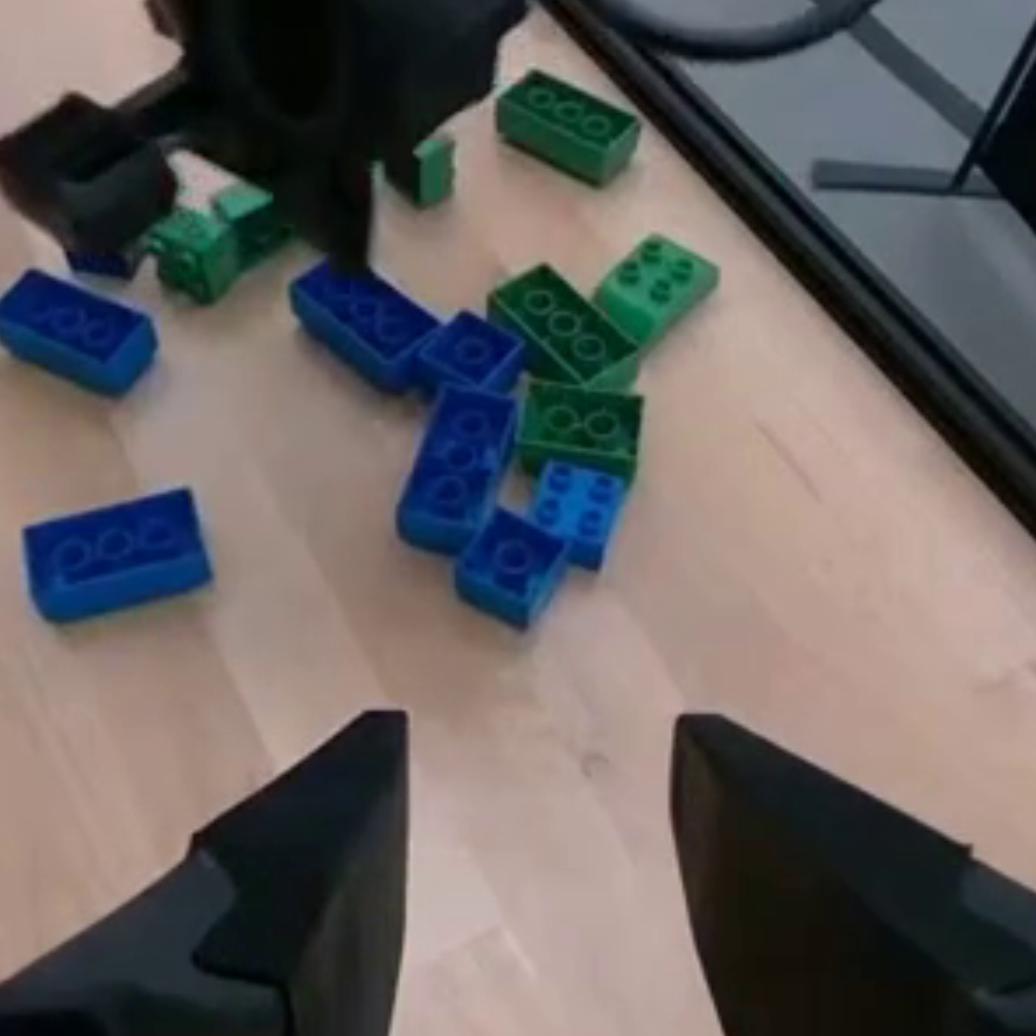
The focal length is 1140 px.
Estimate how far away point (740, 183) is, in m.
0.527
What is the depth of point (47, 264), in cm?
51.6
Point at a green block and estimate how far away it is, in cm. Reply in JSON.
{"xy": [575, 425], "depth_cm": 44.3}
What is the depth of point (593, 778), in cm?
39.2
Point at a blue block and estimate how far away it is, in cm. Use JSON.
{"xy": [117, 558], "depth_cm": 41.4}
